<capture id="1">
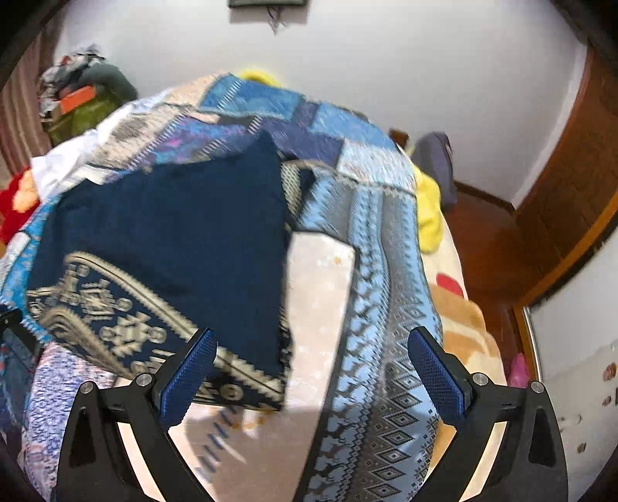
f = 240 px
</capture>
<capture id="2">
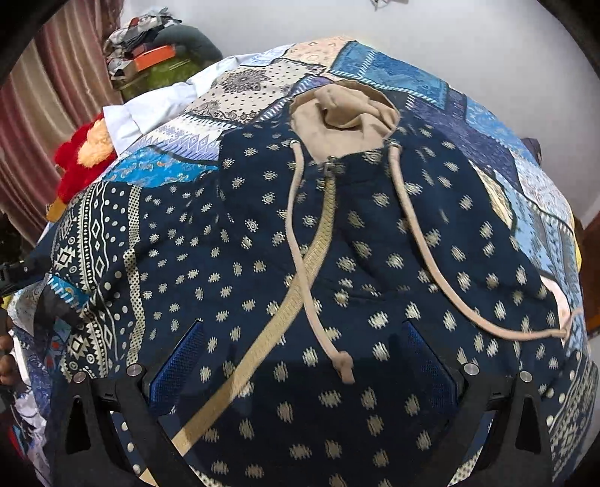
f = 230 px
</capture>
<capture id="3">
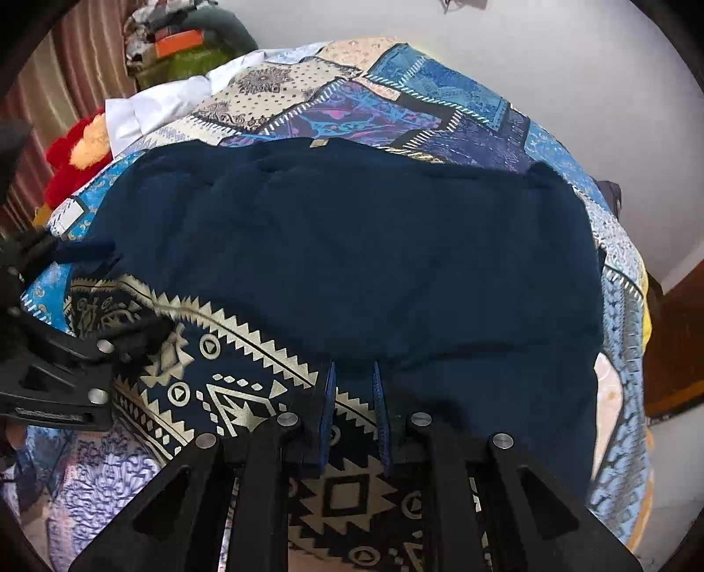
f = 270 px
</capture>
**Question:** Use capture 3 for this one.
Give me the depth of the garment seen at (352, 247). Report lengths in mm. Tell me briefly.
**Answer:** It's 136 millimeters away.

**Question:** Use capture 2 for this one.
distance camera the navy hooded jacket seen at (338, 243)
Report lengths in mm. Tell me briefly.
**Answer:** The navy hooded jacket seen at (338, 243) sits about 160 millimeters away.

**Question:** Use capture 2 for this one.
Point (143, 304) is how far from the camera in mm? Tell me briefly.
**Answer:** I'd estimate 198 millimeters.

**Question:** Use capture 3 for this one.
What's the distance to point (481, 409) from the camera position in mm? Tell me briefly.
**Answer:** Looks like 110 millimeters.

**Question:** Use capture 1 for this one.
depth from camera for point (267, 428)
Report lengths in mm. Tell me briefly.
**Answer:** I'd estimate 131 millimeters.

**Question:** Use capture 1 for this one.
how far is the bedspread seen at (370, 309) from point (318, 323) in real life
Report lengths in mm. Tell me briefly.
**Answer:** ~44 millimeters

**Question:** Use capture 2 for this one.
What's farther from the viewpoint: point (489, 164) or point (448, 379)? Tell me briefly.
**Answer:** Point (489, 164) is the more distant one.

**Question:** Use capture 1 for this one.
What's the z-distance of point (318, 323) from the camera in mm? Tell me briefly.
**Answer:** About 182 millimeters from the camera.

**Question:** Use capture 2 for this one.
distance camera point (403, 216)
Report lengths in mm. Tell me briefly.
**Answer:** The depth is 136 millimeters.

